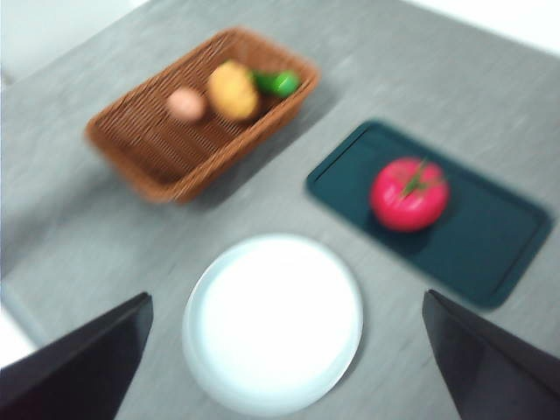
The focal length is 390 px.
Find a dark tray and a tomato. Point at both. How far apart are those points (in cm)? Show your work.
Dark tray: pixel (488, 234), depth: about 45.6 cm
Tomato: pixel (409, 194), depth: about 42.3 cm
Offset across the image: about 11.1 cm
Depth offset = 45.6 - 42.3 = 3.3 cm
Total distance = sqrt(offset across the image^2 + depth offset^2) = sqrt(11.1^2 + 3.3^2) = 11.6 cm
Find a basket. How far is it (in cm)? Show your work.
Pixel: (168, 157)
Opposite edges: (121, 174), (282, 47)
Size in the image = sqrt((282 - 121)^2 + (174 - 47)^2) = 205 px
Real size: about 28.3 cm
Depth = focal length * real size / size in the image = 390 * 28.3 / 205 = 53.8 cm
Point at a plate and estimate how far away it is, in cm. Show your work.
Pixel: (273, 321)
Opposite edges: (220, 403), (324, 247)
Size in the image = sqrt((324 - 220)^2 + (403 - 247)^2) = 187 px
Real size: about 19.4 cm
Depth = focal length * real size / size in the image = 390 * 19.4 / 187 = 40.5 cm
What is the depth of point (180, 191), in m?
0.461
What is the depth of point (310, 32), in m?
0.686
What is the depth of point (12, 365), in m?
0.081
